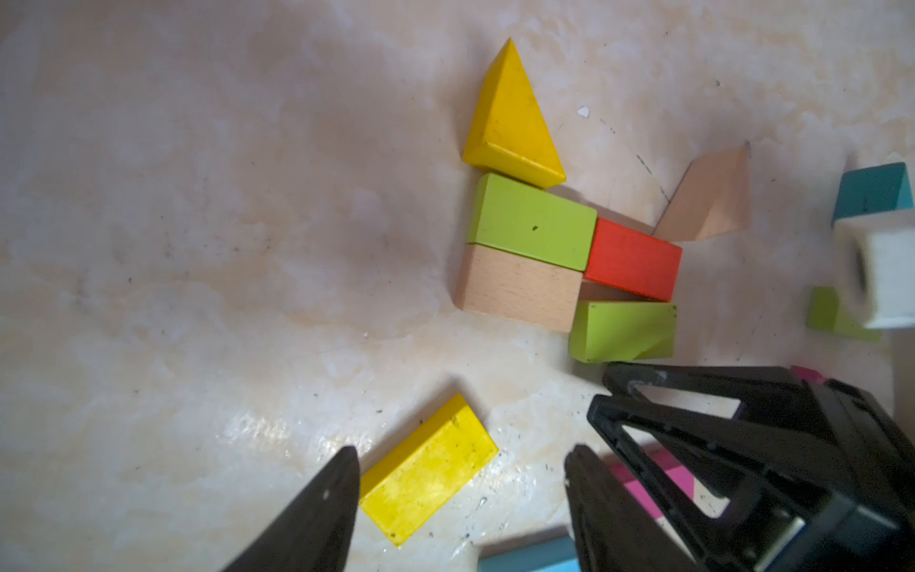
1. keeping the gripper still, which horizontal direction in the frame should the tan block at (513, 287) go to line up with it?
left
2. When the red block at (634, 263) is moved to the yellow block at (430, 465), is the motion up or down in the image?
down
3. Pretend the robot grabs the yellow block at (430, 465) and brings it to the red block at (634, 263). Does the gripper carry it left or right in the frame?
right
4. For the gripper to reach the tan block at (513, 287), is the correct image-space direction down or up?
up
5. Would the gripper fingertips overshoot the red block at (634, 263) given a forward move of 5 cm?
No.
